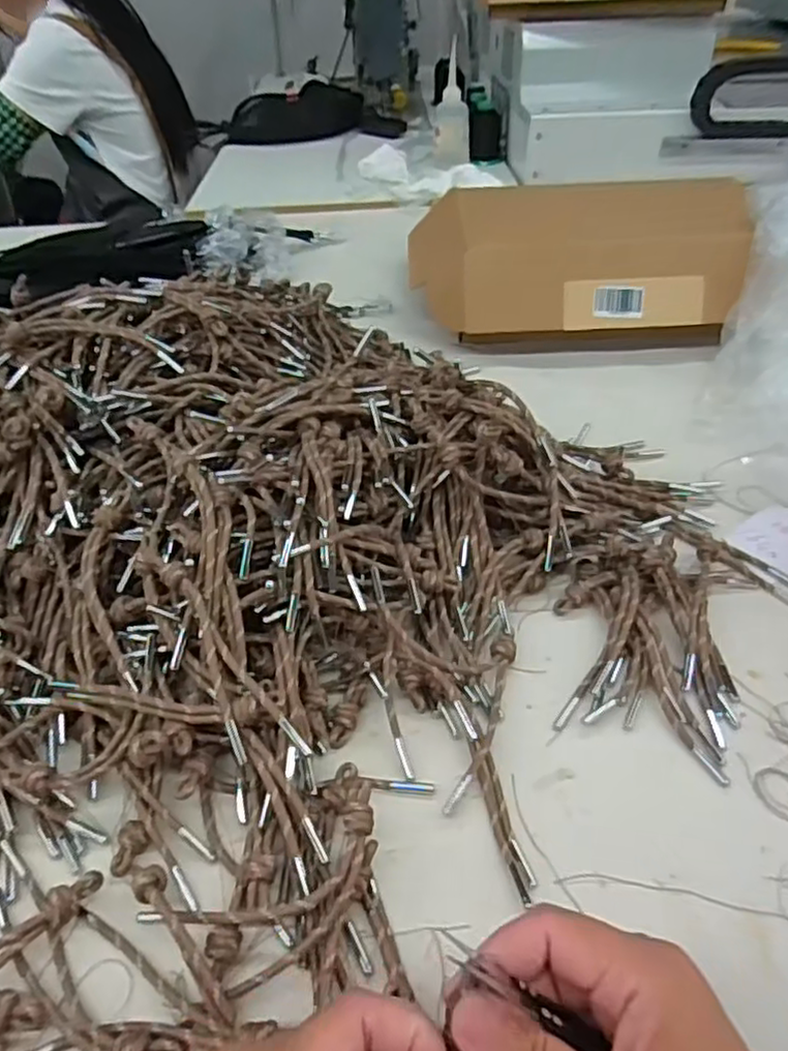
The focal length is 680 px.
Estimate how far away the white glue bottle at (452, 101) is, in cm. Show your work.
Opposite edges: (453, 34), (458, 164)
Actual size ≈ 21.9 cm
Size in the image = √((458 - 453)² + (164 - 34)²) = 130 px
Depth = focal length · actual size / size in the image = 680 · 21.9 / 130 = 114.6 cm
